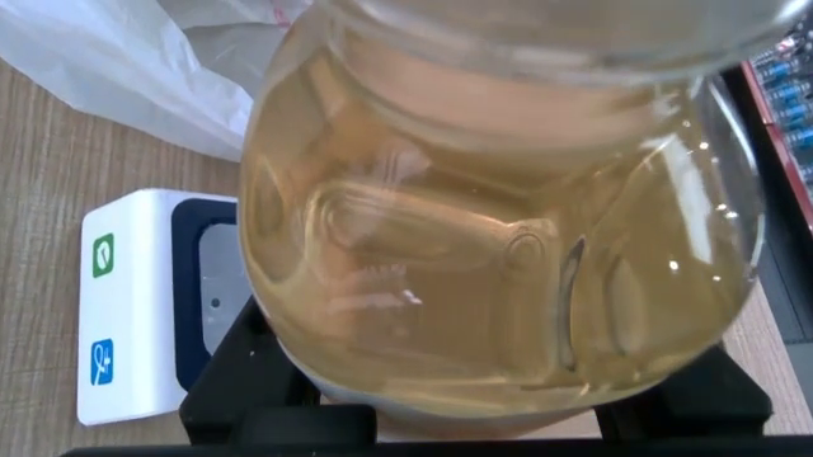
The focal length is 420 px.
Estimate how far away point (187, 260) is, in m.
0.17
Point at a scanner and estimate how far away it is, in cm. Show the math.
Position in the image: (146, 305)
Endpoints: (160, 414), (167, 189)
Apparent size = √((167 − 160)² + (414 − 189)²) = 225 px
Real size ≈ 9.0 cm
Distance from the camera = focal length × real size / apparent size = 420 × 9.0 / 225 = 16.8 cm
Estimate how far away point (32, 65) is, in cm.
18.2
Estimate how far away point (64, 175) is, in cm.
19.7
